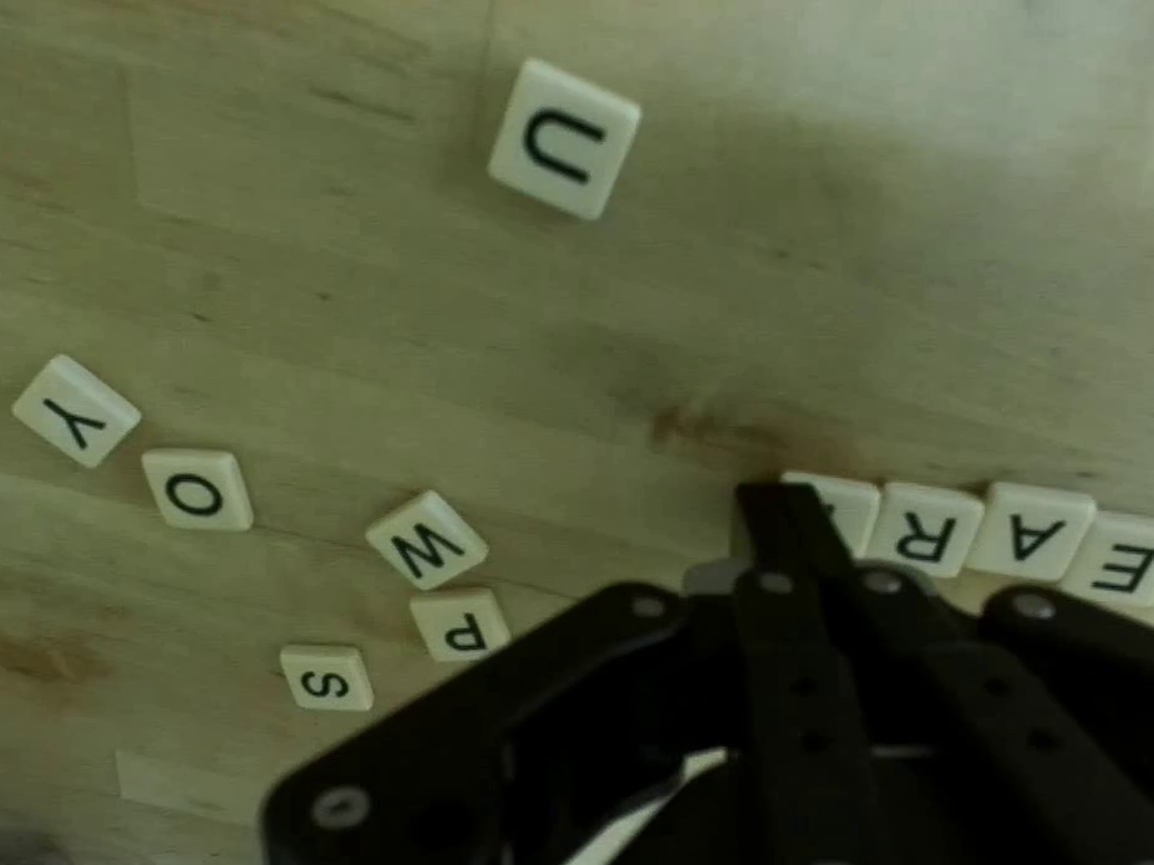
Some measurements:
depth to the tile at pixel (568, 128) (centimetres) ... 14
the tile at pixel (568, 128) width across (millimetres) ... 19
